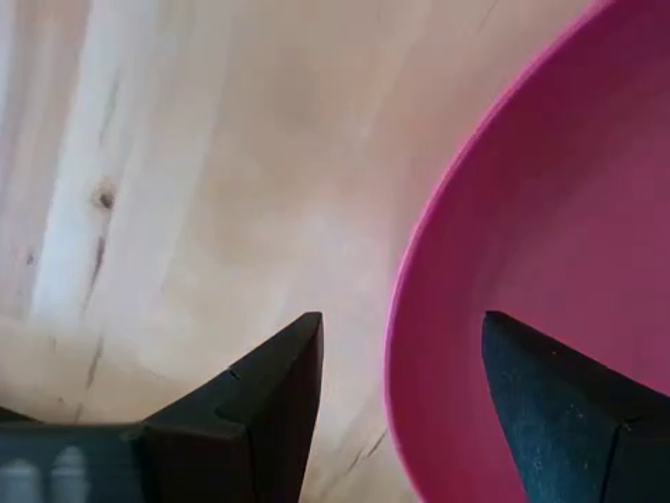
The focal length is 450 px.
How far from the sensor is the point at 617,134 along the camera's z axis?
127 mm

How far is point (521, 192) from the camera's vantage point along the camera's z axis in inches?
5.31

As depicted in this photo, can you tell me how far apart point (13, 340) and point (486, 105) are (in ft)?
0.664

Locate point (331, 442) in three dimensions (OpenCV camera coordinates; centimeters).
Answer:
(-0.1, 8.3, 19.5)

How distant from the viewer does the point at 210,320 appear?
177mm

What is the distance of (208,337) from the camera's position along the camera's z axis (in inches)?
7.10

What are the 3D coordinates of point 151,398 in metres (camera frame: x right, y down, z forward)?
(-0.077, 0.062, 0.196)

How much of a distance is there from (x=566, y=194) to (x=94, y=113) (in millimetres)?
153

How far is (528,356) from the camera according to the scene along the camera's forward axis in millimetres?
80

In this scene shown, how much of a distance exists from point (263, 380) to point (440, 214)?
81mm

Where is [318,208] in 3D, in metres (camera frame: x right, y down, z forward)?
(-0.005, -0.014, 0.154)

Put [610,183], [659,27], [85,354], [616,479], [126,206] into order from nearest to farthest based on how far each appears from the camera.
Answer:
1. [616,479]
2. [659,27]
3. [610,183]
4. [126,206]
5. [85,354]

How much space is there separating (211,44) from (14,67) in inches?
2.52

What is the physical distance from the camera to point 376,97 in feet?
0.453

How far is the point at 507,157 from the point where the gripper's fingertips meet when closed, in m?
0.061

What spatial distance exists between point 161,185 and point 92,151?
24 millimetres

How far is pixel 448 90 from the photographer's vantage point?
13.4 cm

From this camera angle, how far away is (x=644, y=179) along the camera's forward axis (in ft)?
0.434

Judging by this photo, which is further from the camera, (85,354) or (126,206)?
(85,354)

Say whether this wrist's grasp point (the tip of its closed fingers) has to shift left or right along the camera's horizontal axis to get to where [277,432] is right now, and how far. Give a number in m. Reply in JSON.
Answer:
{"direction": "left", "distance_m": 0.027}

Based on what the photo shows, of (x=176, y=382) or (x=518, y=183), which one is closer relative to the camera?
(x=518, y=183)

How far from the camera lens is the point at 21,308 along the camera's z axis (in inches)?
7.27

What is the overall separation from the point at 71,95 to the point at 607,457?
17.0cm

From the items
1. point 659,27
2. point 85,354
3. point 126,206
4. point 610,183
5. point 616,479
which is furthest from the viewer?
point 85,354

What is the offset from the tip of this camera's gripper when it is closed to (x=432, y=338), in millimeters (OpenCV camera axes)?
(14, 9, 40)

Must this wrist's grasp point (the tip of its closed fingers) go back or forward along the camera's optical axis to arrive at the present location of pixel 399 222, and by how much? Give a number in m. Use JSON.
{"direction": "forward", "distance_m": 0.045}

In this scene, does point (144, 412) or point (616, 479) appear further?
point (144, 412)
